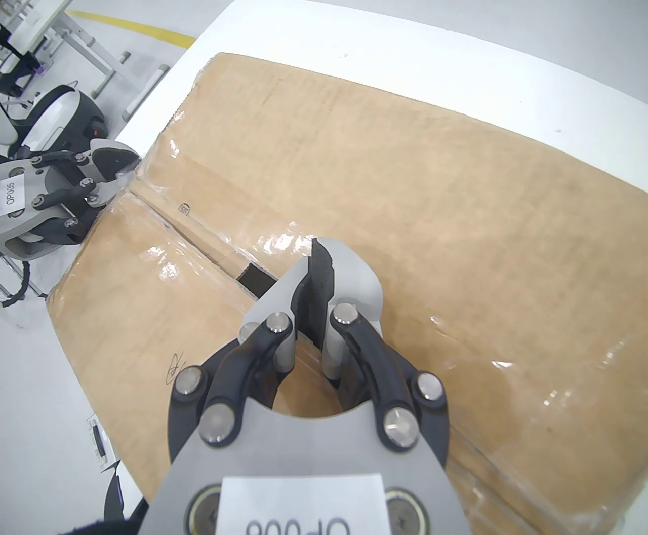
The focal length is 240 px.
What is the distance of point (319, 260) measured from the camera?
107mm

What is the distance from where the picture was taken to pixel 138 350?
0.513 ft

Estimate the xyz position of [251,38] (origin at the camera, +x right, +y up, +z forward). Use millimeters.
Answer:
(-119, 409, 430)

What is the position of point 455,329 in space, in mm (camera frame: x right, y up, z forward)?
(69, -35, 116)

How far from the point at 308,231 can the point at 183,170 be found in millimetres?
118

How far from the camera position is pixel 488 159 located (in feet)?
0.433

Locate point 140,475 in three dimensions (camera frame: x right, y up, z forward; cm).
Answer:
(-10.0, -12.4, 12.8)

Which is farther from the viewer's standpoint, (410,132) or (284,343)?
(410,132)

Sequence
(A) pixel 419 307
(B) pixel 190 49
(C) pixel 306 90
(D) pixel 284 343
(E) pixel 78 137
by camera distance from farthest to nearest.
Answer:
1. (E) pixel 78 137
2. (B) pixel 190 49
3. (C) pixel 306 90
4. (A) pixel 419 307
5. (D) pixel 284 343

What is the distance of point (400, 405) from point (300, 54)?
48.7cm

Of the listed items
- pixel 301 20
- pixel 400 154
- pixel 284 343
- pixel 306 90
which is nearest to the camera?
pixel 284 343

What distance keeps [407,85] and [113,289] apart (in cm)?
38.5

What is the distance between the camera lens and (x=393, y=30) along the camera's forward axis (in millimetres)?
330

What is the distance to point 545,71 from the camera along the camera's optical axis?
247 millimetres

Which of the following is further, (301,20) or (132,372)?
(301,20)

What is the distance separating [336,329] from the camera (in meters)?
0.081

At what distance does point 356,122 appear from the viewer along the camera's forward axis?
16.0 centimetres

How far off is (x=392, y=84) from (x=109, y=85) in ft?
8.424

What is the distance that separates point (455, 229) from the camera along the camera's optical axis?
0.128 m

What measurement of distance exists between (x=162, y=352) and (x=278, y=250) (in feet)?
0.319

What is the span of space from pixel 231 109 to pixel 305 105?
0.204ft

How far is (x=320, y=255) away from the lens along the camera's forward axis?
10.8 centimetres

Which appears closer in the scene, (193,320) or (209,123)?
(193,320)
